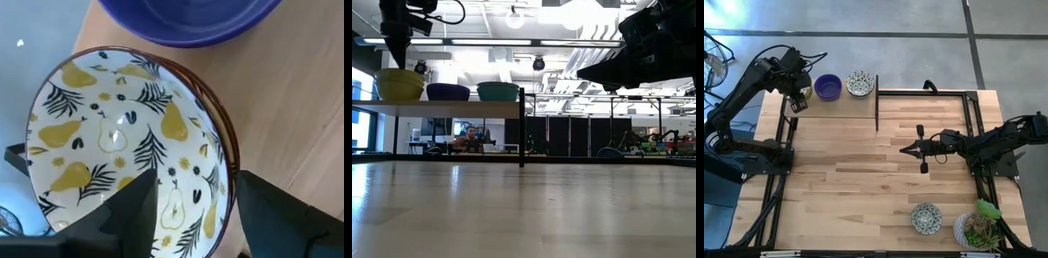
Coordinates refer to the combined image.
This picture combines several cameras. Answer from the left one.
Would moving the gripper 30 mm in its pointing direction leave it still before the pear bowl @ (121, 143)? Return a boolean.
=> true
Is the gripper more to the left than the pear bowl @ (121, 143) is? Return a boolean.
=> false
